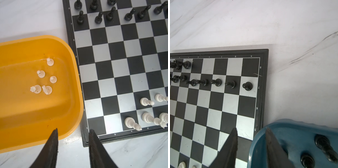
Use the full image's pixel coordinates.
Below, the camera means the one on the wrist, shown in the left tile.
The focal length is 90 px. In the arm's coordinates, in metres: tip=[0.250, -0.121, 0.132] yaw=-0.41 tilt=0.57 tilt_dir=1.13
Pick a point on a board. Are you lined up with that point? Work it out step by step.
Board: pixel (144, 58)
Where the gripper would land: (71, 112)
Error right in the image ≈ 0.162 m
Error up in the image ≈ 0.111 m
Image right, in the arm's axes = (cos(yaw), sin(yaw)) = (cos(-0.41), sin(-0.41)) = (0.917, -0.399)
Image up, in the arm's axes = (-sin(yaw), cos(yaw)) = (0.399, 0.917)
Move = error right · image right + error up · image up = 0.162 · (0.917, -0.399) + 0.111 · (0.399, 0.917) = (0.193, 0.037) m
Target = tip + move = (0.250, -0.121) + (0.193, 0.037) = (0.443, -0.084) m
Distance to move = √(0.193² + 0.037²) = 0.197 m
Lined up (within 0.02 m)? 0.197 ≥ 0.02, so no
